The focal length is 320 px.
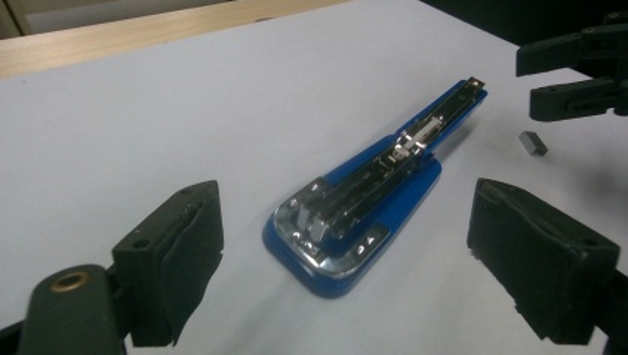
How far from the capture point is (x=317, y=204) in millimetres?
151

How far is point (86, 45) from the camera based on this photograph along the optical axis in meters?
0.309

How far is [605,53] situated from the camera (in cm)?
22.8

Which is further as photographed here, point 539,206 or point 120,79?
point 120,79

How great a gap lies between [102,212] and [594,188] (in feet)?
1.170

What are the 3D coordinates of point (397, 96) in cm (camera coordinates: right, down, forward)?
(7.9, -7.6, 30.3)

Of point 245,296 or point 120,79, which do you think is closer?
point 245,296

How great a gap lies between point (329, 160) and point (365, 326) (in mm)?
113

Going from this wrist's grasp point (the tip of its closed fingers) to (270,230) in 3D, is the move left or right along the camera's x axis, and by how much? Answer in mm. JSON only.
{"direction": "left", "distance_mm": 33}

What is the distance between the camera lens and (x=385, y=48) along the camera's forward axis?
0.366 m

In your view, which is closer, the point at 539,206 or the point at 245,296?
the point at 539,206

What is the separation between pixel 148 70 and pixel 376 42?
0.805 ft

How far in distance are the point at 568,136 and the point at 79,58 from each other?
467mm

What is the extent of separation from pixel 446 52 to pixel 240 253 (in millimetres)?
352

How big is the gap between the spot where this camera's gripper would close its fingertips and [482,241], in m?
0.046

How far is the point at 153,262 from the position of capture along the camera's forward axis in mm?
63

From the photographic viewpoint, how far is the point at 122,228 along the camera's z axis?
0.550 feet

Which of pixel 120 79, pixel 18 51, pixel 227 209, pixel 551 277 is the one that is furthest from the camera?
pixel 18 51

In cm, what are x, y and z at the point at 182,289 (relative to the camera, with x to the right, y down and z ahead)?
(-3.0, 2.6, 7.4)

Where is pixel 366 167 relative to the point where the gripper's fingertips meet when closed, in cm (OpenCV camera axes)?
(2.0, -1.3, 7.0)

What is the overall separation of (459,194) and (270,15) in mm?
334

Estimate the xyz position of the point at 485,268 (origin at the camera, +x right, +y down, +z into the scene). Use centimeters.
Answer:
(10.2, 5.4, 19.1)

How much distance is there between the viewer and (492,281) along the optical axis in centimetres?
18.6

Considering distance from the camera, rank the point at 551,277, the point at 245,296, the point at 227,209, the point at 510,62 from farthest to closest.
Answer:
the point at 510,62
the point at 227,209
the point at 245,296
the point at 551,277

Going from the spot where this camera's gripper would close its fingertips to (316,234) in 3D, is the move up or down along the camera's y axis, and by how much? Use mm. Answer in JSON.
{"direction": "down", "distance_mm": 19}

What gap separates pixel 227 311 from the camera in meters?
0.150

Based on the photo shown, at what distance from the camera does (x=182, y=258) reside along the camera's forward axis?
0.074 m
